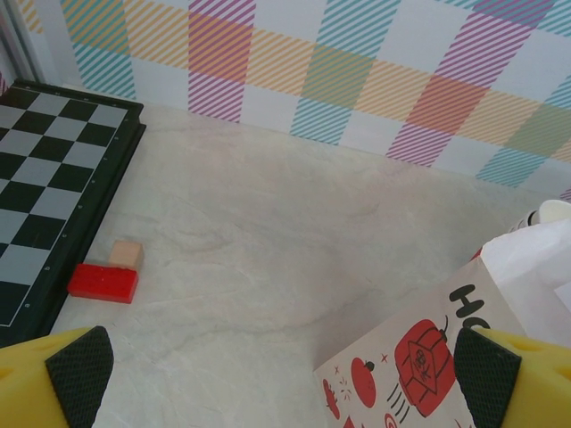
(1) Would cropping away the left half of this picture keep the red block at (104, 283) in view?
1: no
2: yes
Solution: 1
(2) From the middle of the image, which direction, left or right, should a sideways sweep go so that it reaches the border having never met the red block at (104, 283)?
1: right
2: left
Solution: 1
